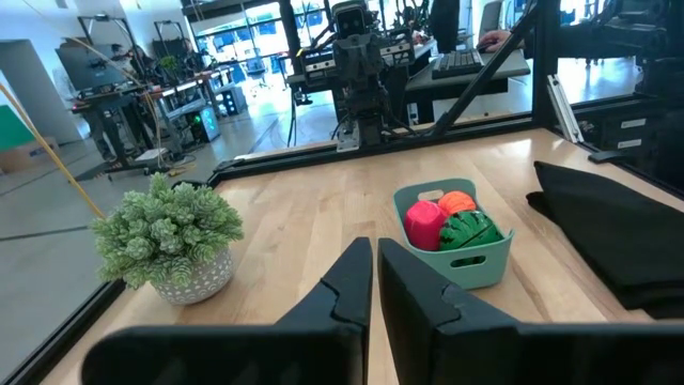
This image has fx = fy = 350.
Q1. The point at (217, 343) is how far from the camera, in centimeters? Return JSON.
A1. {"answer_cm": 3.6}

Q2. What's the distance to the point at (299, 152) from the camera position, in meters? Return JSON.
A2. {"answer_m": 0.856}

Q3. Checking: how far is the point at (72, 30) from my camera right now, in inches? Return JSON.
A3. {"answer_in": 168.4}

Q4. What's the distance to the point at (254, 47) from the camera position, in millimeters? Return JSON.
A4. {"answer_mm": 4468}

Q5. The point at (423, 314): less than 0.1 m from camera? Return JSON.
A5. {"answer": true}

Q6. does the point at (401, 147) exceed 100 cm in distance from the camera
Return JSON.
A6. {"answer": false}

